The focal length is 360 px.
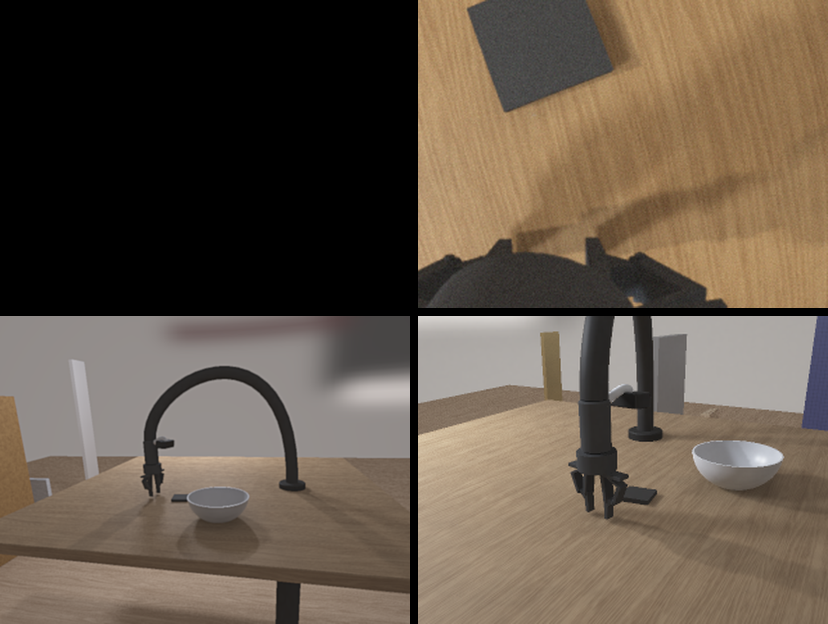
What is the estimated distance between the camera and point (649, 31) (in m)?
0.166

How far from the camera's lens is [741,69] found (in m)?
0.175

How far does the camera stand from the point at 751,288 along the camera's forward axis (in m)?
0.189

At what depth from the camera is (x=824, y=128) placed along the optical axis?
7.36 inches

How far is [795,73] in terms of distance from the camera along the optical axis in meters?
0.181

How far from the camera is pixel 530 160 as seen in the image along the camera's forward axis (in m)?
0.163

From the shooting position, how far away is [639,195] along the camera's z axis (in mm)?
173
